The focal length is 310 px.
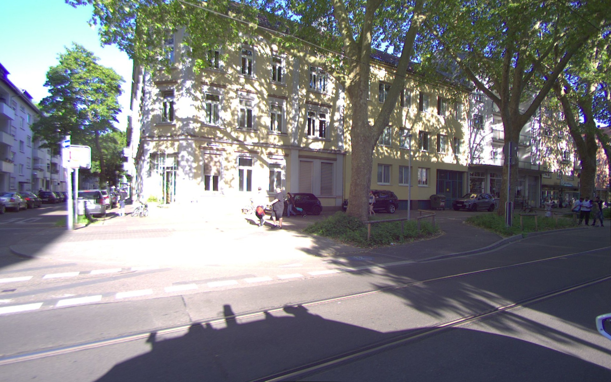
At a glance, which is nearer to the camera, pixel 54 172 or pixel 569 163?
pixel 569 163

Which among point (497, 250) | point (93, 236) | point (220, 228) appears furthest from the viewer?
point (220, 228)

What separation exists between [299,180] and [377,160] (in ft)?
26.3

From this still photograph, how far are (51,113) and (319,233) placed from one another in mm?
27417

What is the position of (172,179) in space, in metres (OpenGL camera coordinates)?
(-8.69, 0.85, -20.10)

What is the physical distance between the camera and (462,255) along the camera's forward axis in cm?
816

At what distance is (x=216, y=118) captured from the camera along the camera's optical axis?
68.5 feet

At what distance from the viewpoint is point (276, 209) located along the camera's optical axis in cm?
1342

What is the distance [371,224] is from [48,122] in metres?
29.3

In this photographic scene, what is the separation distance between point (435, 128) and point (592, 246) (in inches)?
929

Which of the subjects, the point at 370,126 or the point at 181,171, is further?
the point at 181,171

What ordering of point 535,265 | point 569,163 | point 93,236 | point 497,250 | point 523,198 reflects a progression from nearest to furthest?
point 535,265, point 497,250, point 93,236, point 523,198, point 569,163

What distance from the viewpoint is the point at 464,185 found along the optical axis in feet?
112

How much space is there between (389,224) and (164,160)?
14432 millimetres

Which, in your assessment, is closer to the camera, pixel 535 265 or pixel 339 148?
pixel 535 265

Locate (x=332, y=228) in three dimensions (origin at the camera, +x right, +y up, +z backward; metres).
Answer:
(0.94, -1.28, -11.85)

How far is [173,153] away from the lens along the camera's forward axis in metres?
20.1

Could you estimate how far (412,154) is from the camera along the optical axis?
98.1 ft

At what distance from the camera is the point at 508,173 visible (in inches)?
735

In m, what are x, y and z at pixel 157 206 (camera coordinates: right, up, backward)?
(-8.97, -0.75, -18.68)

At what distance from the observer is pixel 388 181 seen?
2831cm

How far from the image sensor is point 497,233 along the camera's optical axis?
39.5 feet

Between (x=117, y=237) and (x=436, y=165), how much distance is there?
29.2m
